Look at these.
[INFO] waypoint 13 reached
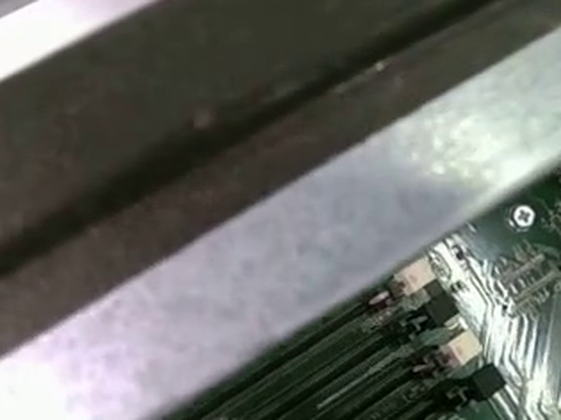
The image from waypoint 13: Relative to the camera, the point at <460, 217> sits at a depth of 1.5 inches.
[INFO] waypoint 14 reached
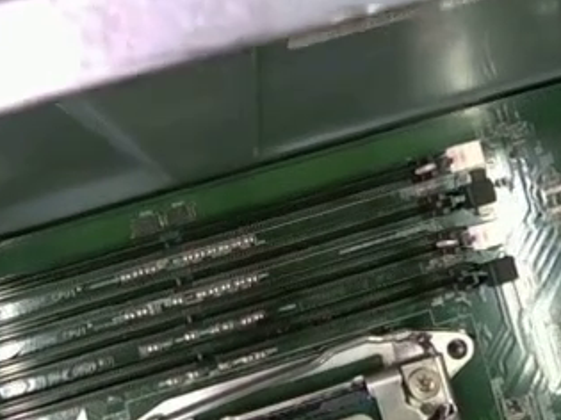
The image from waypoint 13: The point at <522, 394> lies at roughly 7.2 inches from the camera.
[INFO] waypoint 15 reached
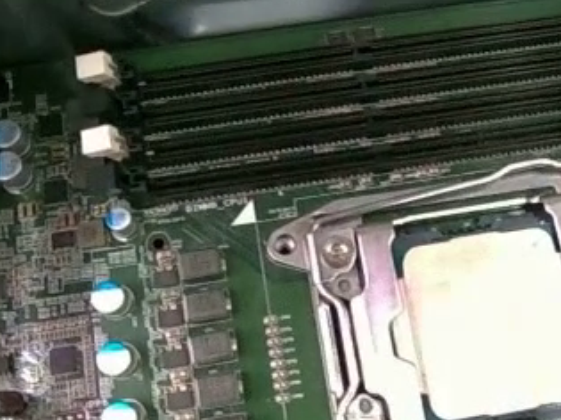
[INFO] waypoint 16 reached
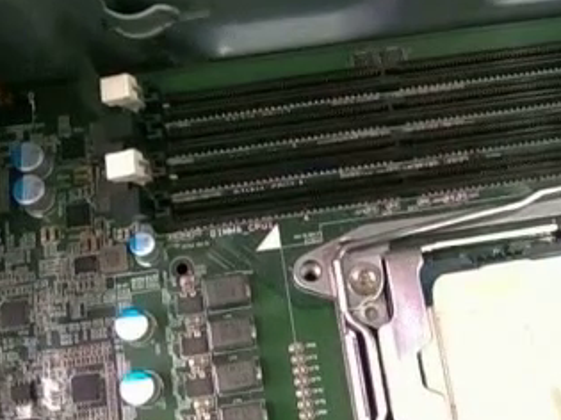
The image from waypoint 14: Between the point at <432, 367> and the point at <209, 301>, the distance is 2.4 inches.
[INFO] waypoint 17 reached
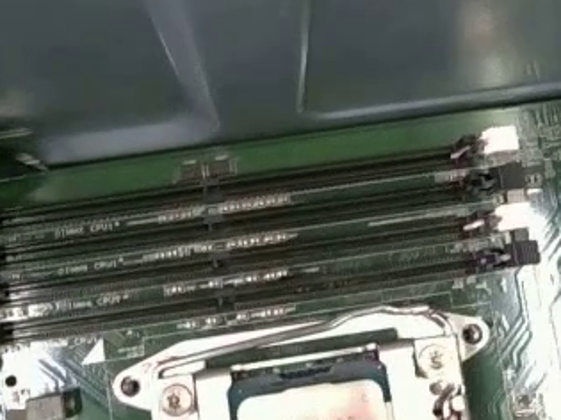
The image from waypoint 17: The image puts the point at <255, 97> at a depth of 6.8 inches.
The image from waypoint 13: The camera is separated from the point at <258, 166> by 1.4 inches.
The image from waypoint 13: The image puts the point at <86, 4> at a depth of 8.8 inches.
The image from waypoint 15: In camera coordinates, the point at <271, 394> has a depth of 6.8 inches.
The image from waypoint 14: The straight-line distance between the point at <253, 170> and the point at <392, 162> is 1.5 inches.
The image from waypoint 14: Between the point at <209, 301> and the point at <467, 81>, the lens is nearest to the point at <467, 81>.
